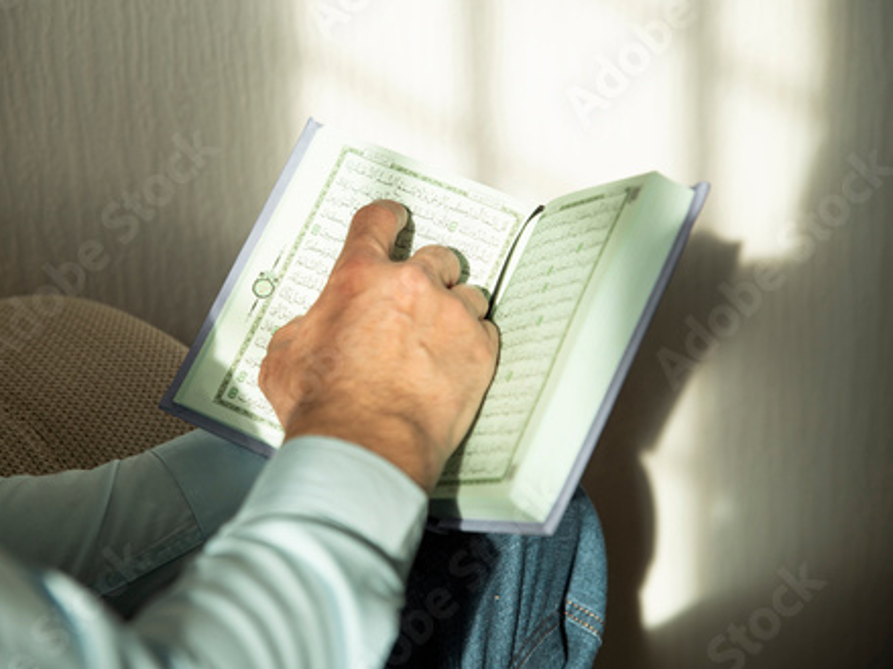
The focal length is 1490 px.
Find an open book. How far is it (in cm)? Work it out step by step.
Position in the image: (509, 255)
Opposite edges: (216, 299), (647, 324)
Size in the image = √((647 − 216)² + (324 − 299)²) = 432 px
Real size ≈ 24.8 cm
Distance = focal length × real size / size in the image = 1490 × 24.8 / 432 = 85.5 cm
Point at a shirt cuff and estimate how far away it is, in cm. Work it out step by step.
Position in the image: (342, 493)
Opposite edges: (265, 470), (426, 517)
Size in the image = √((426 − 265)² + (517 − 470)²) = 168 px
Real size ≈ 7.9 cm
Distance = focal length × real size / size in the image = 1490 × 7.9 / 168 = 70.1 cm
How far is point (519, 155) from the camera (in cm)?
122.1
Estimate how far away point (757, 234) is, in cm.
119.9
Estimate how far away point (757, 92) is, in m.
1.170
